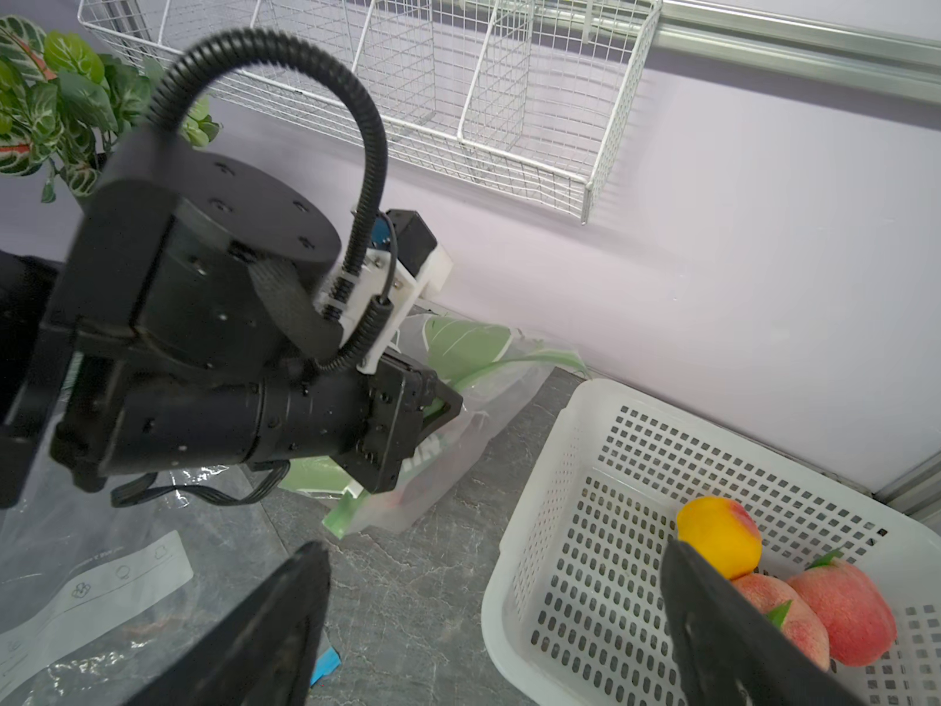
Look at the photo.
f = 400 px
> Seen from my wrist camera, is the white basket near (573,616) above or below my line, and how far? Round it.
28 cm down
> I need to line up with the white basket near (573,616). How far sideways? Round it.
7 cm right
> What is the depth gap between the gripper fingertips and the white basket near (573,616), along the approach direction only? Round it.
16 cm
